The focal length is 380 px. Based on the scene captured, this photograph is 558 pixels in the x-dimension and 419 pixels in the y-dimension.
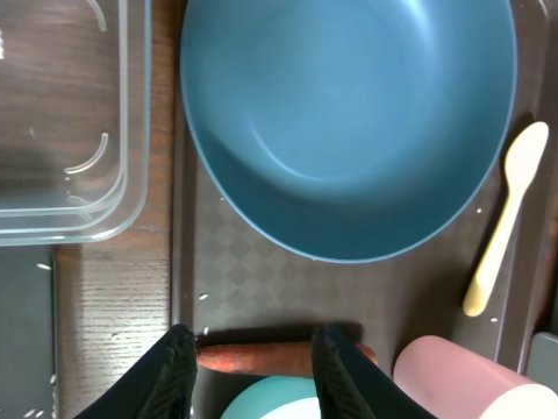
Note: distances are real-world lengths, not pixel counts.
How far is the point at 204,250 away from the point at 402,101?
168 millimetres

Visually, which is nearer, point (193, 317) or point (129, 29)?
point (129, 29)

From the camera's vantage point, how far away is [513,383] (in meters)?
0.232

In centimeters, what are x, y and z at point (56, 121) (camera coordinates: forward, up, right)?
(19.6, 4.8, -12.1)

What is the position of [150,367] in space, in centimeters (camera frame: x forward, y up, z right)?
(6.8, -2.9, -2.4)

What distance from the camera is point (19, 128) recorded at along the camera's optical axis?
190 mm

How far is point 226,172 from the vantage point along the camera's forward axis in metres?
0.200

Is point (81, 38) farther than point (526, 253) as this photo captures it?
No

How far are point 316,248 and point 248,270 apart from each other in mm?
58

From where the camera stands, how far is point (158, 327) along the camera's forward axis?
234 mm

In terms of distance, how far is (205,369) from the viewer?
0.815 feet

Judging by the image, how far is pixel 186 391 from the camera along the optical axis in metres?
0.085

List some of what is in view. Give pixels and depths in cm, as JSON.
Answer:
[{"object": "dark-blue bowl", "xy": [345, 116], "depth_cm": 25.4}, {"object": "carrot", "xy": [277, 356], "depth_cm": 24.8}]

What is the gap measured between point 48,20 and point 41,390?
8.24 inches

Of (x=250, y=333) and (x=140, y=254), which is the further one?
(x=250, y=333)

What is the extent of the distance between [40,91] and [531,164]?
348 mm

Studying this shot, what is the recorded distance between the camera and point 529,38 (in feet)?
0.991

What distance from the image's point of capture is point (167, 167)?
0.221 meters
